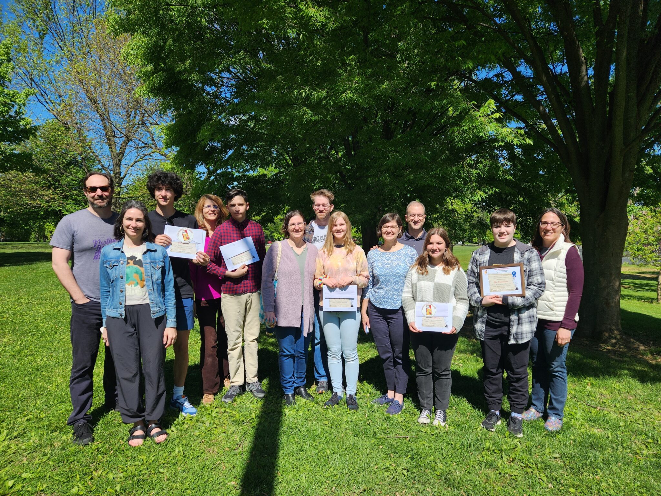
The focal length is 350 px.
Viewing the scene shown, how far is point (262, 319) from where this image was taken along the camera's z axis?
4391 millimetres

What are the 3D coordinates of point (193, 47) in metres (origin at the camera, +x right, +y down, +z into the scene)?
(-3.96, -5.77, 10.21)

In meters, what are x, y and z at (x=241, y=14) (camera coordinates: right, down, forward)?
(-2.04, -5.32, 8.09)

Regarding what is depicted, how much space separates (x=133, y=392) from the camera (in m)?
3.42

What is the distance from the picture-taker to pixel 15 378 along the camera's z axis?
201 inches

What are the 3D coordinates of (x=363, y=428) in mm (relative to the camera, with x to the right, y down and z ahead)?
(360, 1950, 3822)

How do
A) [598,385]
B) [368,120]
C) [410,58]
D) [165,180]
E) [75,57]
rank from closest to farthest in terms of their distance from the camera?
[165,180]
[598,385]
[410,58]
[368,120]
[75,57]

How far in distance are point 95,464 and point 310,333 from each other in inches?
98.0

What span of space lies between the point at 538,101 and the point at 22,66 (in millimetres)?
27388

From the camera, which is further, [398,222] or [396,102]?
[396,102]

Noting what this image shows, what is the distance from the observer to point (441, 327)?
12.1 feet

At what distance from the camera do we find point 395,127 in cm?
949

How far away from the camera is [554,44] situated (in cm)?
822

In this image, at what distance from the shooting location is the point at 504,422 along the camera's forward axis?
3906 millimetres

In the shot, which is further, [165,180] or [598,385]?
[598,385]

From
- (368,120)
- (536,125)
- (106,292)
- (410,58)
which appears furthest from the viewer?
(536,125)

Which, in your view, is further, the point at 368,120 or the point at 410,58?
the point at 368,120

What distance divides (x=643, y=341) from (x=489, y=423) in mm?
6210

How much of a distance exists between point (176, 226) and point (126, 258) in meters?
0.74

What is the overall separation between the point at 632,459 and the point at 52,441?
5.65m

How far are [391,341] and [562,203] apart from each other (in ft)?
50.8

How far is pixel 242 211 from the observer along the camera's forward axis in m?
4.32

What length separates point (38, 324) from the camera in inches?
321
